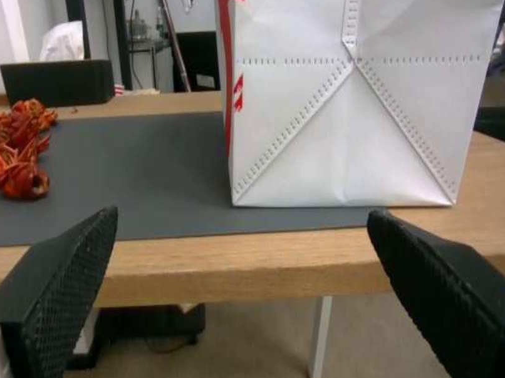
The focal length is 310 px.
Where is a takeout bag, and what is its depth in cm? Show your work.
Pixel: (352, 96)
Endpoints: (231, 92), (481, 92)
Span in pixels = 481 - 231 = 250 px
True span ~ 19.9 cm
Depth = focal length * true span / span in pixels = 310 * 19.9 / 250 = 24.7 cm
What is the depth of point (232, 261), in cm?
22.7
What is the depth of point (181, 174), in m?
0.358
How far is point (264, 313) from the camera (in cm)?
145.1
